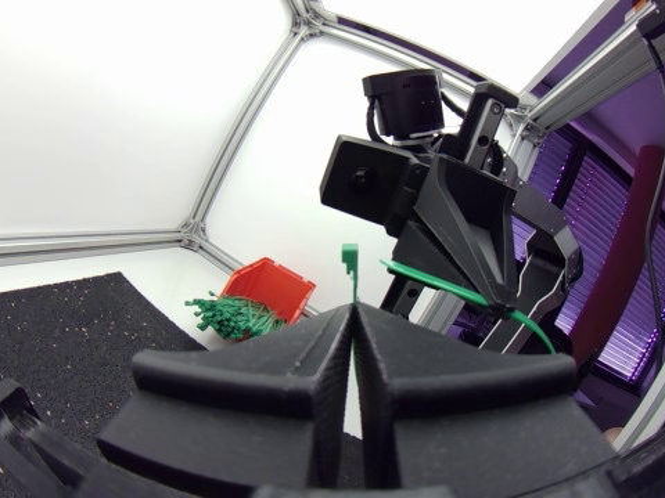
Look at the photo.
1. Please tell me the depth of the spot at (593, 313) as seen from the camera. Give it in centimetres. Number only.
165.1
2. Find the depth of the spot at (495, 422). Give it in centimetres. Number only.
3.6
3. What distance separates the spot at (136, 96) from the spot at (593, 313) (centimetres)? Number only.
266.0
